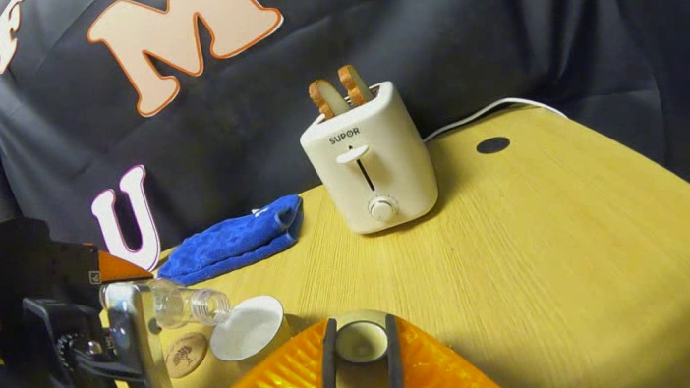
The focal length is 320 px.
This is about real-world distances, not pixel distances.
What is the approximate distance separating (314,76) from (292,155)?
20.1 cm

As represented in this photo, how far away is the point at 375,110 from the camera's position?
323mm

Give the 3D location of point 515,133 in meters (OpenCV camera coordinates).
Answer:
(0.280, -0.114, 0.458)

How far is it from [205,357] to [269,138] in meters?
0.503

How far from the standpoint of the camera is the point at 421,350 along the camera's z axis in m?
0.109

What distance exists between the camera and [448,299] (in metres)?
0.246

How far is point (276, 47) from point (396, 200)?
42.7 centimetres

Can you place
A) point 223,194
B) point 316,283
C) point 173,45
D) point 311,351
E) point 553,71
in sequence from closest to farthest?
point 311,351 < point 316,283 < point 553,71 < point 173,45 < point 223,194

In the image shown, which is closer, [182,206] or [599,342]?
[599,342]

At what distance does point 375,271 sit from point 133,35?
0.719m

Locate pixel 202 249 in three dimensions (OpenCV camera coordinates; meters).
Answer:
(-0.289, 0.129, 0.587)

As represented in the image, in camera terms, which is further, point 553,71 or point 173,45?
point 173,45

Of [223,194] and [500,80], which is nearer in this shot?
[500,80]

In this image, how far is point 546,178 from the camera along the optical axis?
31.9 centimetres

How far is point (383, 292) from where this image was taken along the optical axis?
0.969ft

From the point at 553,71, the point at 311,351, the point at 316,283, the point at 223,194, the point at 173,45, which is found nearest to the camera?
the point at 311,351

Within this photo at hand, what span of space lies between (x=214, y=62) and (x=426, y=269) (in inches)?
23.03

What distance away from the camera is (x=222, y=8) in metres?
0.490

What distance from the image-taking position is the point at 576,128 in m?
0.374

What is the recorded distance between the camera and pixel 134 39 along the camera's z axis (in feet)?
1.635

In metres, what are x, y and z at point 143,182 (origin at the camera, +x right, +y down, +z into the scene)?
(-0.531, -0.033, 0.708)

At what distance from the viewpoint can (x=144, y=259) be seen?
2.377ft

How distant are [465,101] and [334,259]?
0.404 meters
